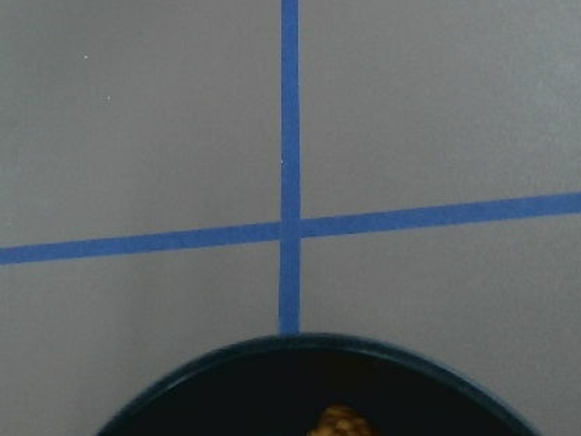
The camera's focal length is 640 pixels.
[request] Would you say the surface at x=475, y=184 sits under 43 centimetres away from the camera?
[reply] Yes
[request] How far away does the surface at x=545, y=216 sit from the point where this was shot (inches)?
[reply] 11.4 inches
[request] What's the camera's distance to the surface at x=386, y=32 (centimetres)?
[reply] 35.5 centimetres
